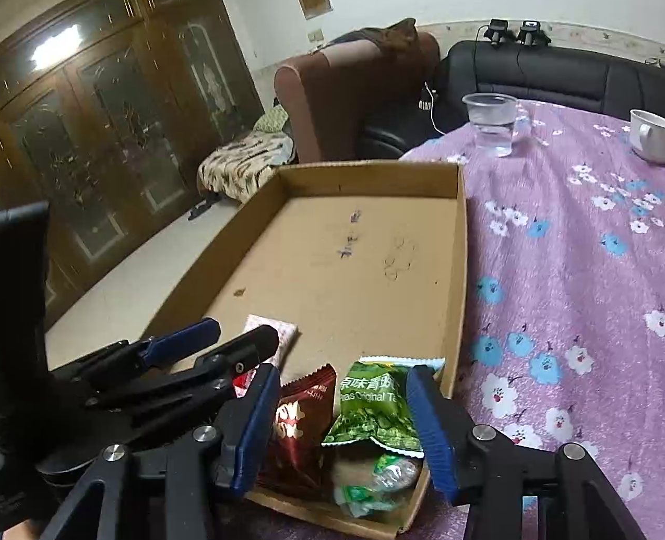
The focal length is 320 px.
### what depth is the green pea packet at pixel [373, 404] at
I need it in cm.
The green pea packet at pixel [373, 404] lies at roughly 14.0 cm from the camera.

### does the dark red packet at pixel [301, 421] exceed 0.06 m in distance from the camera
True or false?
True.

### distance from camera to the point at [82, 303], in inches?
The camera is separated from the point at [82, 303] by 84.0 in.

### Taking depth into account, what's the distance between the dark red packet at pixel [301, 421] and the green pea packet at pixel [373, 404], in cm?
The estimated distance from the green pea packet at pixel [373, 404] to the dark red packet at pixel [301, 421] is 3.5 cm.

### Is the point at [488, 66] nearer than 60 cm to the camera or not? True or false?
False.

